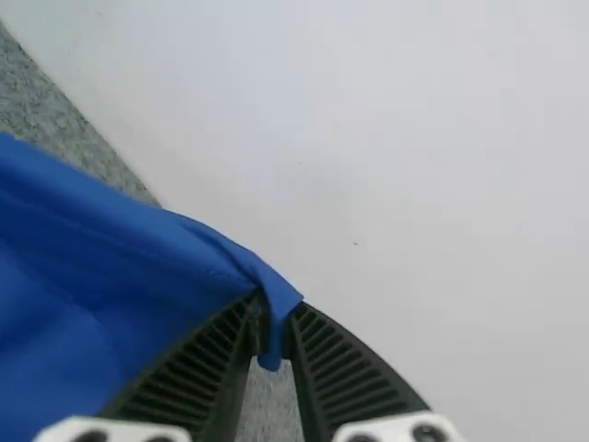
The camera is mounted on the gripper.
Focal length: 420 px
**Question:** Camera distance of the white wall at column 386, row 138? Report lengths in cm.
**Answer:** 30.9 cm

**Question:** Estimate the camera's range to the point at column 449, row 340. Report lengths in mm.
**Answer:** 324 mm

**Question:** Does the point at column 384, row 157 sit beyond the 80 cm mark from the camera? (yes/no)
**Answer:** no

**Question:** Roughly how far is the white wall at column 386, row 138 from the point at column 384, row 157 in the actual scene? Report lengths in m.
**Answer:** 0.014 m

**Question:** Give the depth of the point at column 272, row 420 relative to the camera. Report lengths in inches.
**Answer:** 14.4 in

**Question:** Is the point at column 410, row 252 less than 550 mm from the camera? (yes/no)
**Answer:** yes

